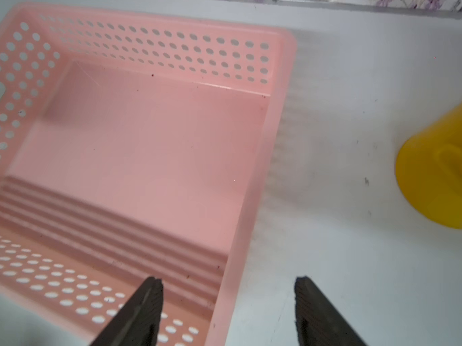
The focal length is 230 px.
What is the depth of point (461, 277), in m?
0.191
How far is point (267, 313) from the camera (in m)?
0.204
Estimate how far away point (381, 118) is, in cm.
24.4
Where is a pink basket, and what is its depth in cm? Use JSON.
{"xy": [98, 138], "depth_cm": 29.4}
